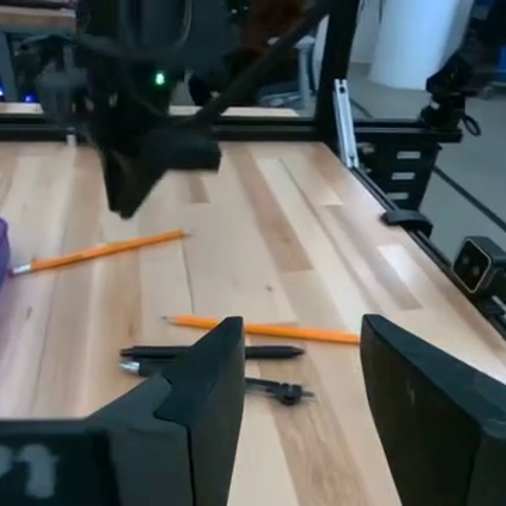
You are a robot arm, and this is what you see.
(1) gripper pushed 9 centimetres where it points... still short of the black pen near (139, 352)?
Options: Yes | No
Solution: Yes
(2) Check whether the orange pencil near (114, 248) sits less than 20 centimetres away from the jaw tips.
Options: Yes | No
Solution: No
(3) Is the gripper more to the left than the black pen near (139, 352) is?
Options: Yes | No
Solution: No
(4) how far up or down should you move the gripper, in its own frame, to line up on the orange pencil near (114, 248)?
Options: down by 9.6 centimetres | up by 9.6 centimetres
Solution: down by 9.6 centimetres
